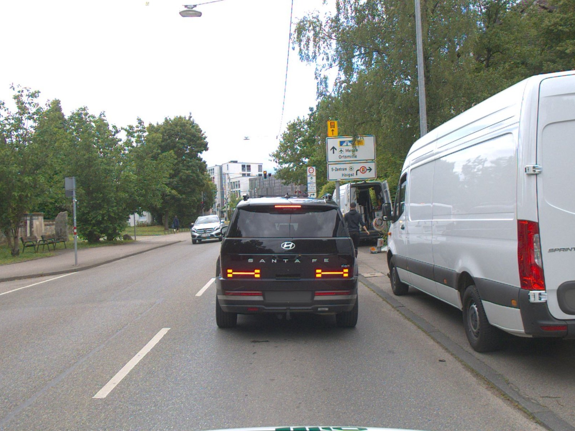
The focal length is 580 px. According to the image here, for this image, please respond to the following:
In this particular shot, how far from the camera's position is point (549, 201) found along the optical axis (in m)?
4.88

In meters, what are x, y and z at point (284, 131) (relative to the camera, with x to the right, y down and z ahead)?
(-0.37, -8.88, 64.44)

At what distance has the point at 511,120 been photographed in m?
5.44

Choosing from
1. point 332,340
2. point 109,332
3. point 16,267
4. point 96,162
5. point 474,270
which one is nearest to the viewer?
point 474,270

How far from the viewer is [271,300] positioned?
6.99 meters

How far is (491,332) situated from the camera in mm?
5902

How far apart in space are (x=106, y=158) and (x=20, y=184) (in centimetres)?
1213

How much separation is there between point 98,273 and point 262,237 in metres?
12.1

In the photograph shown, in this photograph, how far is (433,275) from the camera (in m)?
7.80

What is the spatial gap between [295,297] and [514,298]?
2.57 metres

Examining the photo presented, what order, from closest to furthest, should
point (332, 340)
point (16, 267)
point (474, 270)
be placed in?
point (474, 270)
point (332, 340)
point (16, 267)

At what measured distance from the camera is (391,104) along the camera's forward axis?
2200 centimetres

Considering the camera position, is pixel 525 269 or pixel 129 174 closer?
pixel 525 269

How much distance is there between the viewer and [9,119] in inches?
871

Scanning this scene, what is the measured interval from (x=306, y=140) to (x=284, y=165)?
11.6ft

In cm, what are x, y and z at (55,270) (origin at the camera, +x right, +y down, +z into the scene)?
(-747, 169, 1875)

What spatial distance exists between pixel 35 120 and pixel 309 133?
41598 millimetres

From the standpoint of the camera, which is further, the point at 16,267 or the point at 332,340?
the point at 16,267

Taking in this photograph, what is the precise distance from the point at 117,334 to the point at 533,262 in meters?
5.06

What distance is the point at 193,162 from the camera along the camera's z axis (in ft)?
195

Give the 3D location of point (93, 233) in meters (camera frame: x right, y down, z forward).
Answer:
(-11.26, 1.00, 33.69)

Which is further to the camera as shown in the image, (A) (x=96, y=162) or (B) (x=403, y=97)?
(A) (x=96, y=162)

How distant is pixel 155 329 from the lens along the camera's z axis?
299 inches
